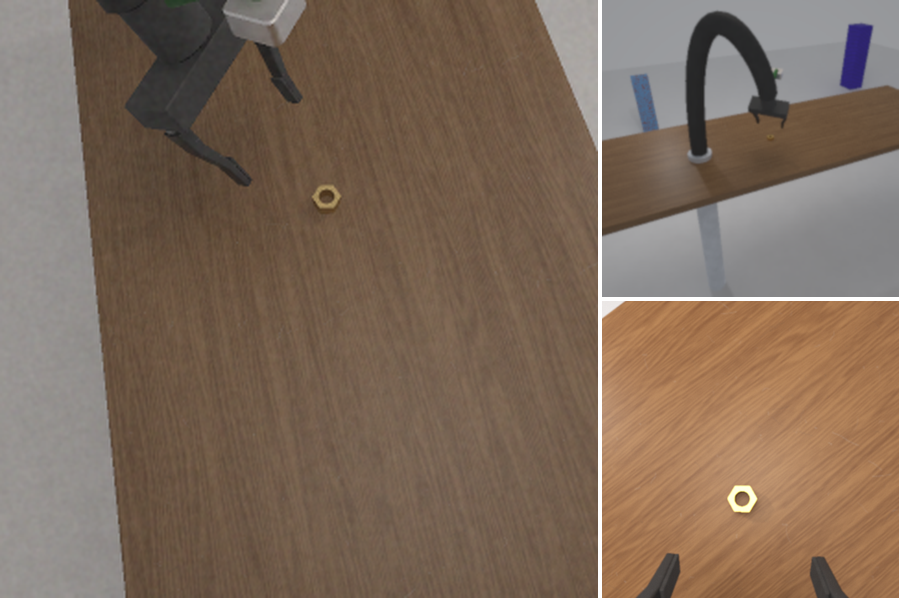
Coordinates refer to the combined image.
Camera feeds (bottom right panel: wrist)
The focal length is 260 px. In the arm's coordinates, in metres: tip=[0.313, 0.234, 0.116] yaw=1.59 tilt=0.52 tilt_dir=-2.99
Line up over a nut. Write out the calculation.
Nut: pixel (736, 493)
Going straight down, the gripper lands at: (752, 550)
Error right in the image: about -0.018 m
Error up in the image: about 0.057 m
Image right, in the arm's axes = (cos(yaw), sin(yaw)) = (cos(1.59), sin(1.59)) = (-0.019, 1.000)
Image up, in the arm's axes = (-sin(yaw), cos(yaw)) = (-1.000, -0.019)
Move = error right * image right + error up * image up = -0.018 * (-0.019, 1.000) + 0.057 * (-1.000, -0.019) = (-0.057, -0.019) m
Target = tip + move = (0.313, 0.234) + (-0.057, -0.019) = (0.256, 0.215) m
Distance to move = sqrt((-0.057)^2 + (-0.019)^2) = 0.060 m
Lined up to begin with (within 0.02 m)? 0.060 >= 0.02, so no
